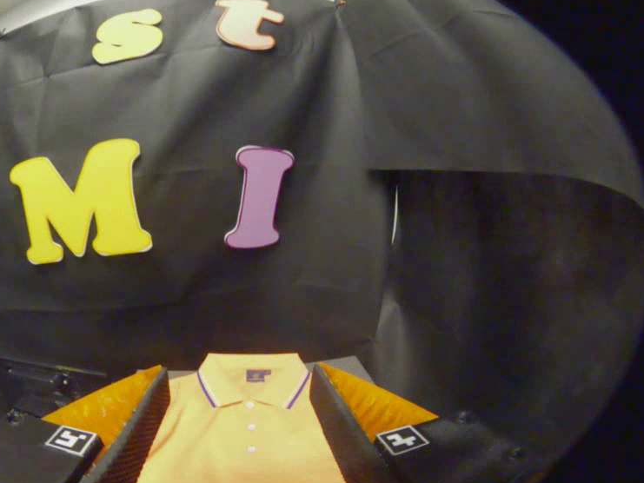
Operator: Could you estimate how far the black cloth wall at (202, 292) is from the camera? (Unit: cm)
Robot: 67.3 cm.
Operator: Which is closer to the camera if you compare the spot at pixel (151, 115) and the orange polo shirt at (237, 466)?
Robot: The orange polo shirt at (237, 466).
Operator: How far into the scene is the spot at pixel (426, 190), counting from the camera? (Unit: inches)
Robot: 23.8 in.
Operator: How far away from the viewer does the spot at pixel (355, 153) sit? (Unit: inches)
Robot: 26.8 in.
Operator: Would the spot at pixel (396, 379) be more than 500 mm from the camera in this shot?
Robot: Yes.
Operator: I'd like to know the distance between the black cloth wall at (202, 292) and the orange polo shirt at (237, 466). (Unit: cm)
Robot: 55.7 cm.
